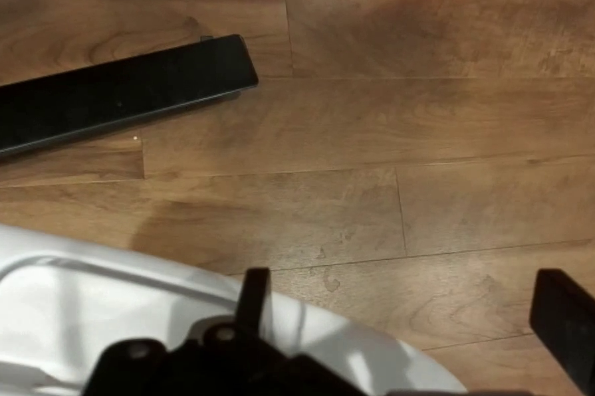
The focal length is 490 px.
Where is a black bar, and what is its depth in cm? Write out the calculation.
Location: (72, 105)
Opposite edges: (55, 74), (73, 138)
Apparent size = sqrt((73 - 55)^2 + (138 - 74)^2) = 66 px
Real size ≈ 8.5 cm
Distance = focal length * real size / apparent size = 490 * 8.5 / 66 = 63.1 cm
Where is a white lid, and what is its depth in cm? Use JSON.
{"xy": [38, 312], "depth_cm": 14.1}
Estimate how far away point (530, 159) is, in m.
0.86
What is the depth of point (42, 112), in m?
0.61
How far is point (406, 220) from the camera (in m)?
0.80
